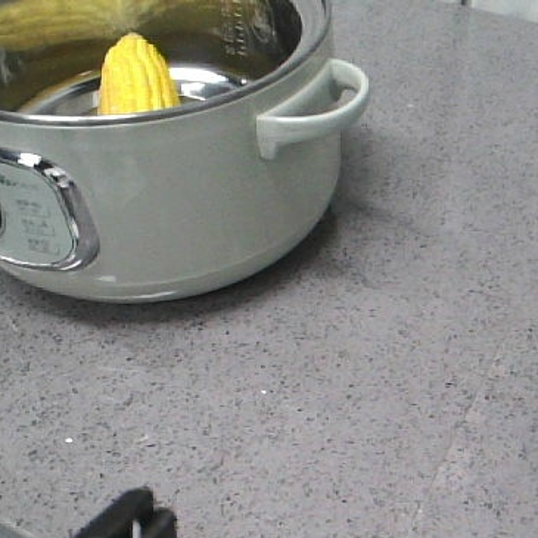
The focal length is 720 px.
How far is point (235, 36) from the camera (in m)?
0.508
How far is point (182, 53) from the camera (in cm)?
52.5
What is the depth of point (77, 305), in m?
0.441
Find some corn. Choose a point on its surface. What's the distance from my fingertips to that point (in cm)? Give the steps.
Where the fingertips would meet: pixel (363, 535), depth: about 11.7 cm
Corn: pixel (139, 75), depth: about 44.3 cm
Forward = object depth - fingertip depth = 44.3 - 11.7 = 32.6 cm
Right of the fingertips: about -12.8 cm
Down from the fingertips: about -19.0 cm
Distance = sqrt(forward^2 + right^2 + down^2) = sqrt(32.6^2 + (-12.8)^2 + (-19.0)^2) = 39.8 cm
